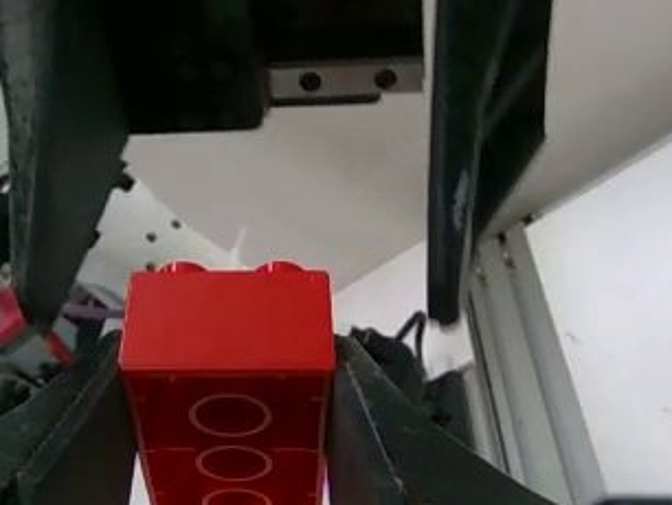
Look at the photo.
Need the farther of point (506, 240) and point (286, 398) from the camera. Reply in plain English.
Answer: My answer is point (506, 240).
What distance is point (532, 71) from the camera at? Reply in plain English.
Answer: I'd say 7.9 inches.
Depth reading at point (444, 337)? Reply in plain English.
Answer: Estimated at 30.7 inches.
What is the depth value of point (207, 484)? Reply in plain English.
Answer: Maybe 5.8 inches.
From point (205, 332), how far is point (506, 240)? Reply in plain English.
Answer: The distance is about 29.4 inches.
